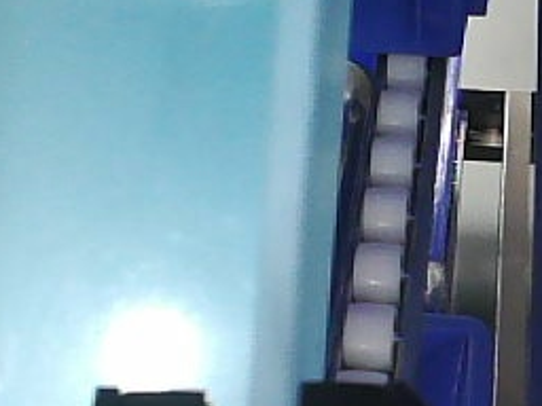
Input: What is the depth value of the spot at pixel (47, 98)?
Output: about 22.1 centimeters
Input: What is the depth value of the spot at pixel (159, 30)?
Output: about 22.2 centimeters
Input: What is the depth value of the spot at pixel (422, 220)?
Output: about 53.6 centimeters
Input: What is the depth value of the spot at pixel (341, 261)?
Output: about 51.6 centimeters
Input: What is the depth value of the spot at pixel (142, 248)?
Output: about 22.2 centimeters
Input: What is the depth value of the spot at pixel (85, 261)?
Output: about 22.0 centimeters
